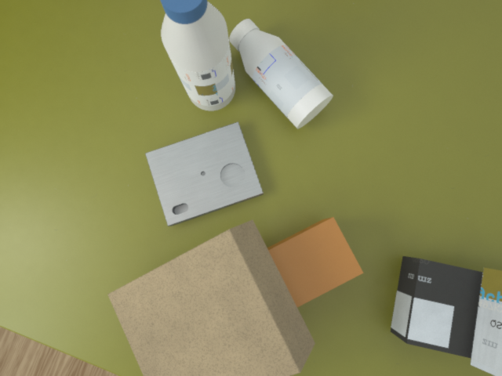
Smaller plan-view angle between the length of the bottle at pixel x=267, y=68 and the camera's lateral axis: 49°
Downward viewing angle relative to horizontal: 83°
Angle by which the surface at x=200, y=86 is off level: 90°
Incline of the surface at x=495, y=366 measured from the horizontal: 65°
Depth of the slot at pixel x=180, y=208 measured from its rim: 0.011 m
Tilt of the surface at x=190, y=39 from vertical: 22°
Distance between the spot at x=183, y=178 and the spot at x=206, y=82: 0.100 m
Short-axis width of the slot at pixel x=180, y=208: 0.009 m
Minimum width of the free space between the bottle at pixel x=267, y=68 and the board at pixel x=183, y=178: 0.040 m
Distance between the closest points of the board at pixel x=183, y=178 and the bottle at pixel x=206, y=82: 0.024 m
